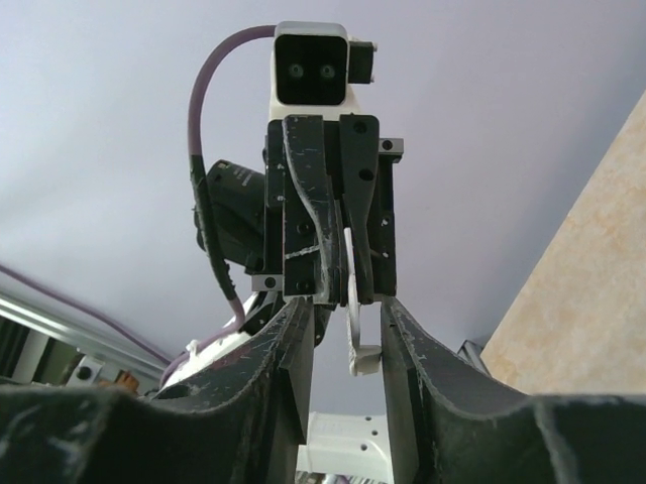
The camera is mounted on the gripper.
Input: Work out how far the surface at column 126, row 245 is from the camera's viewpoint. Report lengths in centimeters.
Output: 75.4 cm
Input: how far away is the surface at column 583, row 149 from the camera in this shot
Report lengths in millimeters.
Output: 674 mm
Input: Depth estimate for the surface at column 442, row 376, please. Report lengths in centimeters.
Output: 7.9 cm
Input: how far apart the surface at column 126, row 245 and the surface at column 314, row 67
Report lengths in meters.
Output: 0.605 m
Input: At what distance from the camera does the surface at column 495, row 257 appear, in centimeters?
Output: 72.9 cm
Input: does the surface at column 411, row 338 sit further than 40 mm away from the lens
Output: Yes
